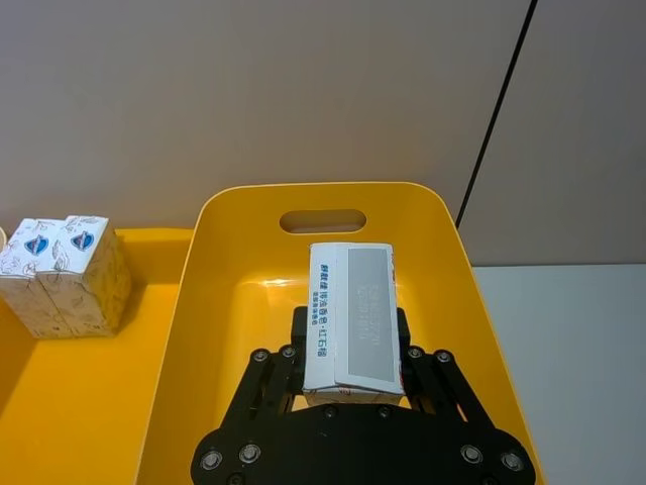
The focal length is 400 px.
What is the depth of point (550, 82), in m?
0.280
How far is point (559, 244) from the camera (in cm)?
40.9
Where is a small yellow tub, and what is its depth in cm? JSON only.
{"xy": [247, 263], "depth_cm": 39.3}
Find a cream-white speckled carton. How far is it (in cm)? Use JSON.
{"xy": [23, 257], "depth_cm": 30.4}
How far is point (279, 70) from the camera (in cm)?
27.2
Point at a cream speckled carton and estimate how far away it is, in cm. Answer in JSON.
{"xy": [86, 282], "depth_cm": 30.5}
